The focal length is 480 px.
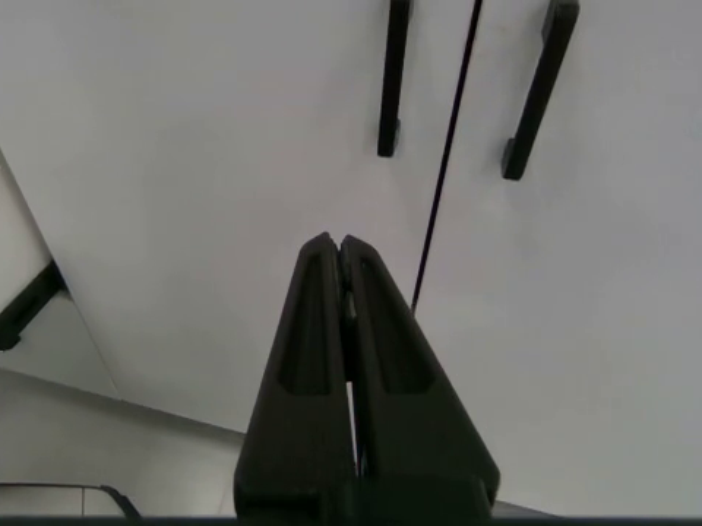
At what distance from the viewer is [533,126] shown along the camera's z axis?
283 millimetres

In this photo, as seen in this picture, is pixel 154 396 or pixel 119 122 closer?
pixel 119 122

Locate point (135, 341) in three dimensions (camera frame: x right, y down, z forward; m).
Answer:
(-0.268, 0.097, 0.565)

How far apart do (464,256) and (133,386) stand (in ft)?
1.67

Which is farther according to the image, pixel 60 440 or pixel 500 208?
pixel 60 440

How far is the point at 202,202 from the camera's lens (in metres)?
0.40

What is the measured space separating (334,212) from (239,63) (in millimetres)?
130

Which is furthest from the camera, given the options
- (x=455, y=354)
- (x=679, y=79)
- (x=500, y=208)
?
(x=455, y=354)

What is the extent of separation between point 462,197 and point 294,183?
12.5cm

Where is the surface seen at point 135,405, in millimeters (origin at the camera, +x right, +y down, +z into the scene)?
(-358, 237, 752)

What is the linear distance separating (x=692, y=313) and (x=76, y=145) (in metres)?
0.51

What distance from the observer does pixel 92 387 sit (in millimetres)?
676

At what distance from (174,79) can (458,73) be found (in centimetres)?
19.3

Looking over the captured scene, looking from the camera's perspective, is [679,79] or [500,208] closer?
[679,79]

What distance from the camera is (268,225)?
398mm

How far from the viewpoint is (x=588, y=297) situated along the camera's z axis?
0.39m

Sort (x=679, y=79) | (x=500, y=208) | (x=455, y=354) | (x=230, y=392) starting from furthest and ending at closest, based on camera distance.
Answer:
(x=230, y=392) → (x=455, y=354) → (x=500, y=208) → (x=679, y=79)

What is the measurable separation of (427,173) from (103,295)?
1.290 ft

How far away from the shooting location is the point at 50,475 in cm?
67.8

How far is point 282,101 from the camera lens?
12.74 inches

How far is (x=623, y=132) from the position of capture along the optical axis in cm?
30.0

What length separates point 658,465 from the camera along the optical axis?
51.4 cm

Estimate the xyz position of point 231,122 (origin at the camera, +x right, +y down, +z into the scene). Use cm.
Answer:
(-8.8, -10.3, 34.0)
